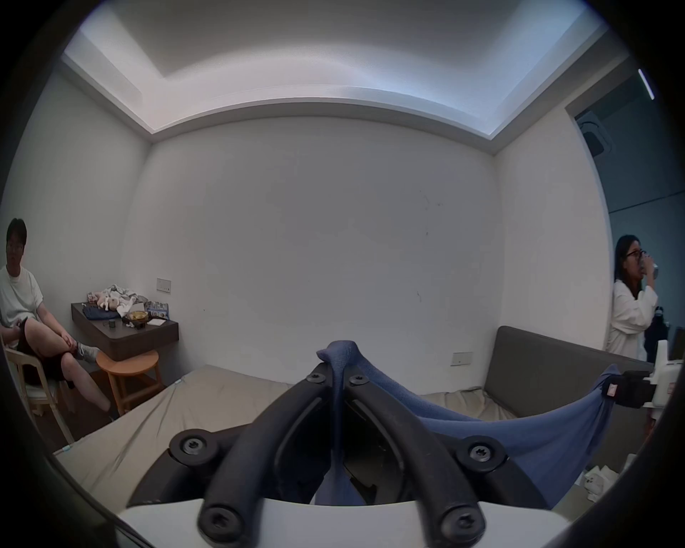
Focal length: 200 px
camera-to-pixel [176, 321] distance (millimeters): 1141
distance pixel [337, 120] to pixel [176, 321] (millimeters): 1883
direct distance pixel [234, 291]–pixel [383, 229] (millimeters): 993
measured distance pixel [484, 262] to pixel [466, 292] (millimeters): 264
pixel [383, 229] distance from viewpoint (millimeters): 1175
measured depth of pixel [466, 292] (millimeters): 1168
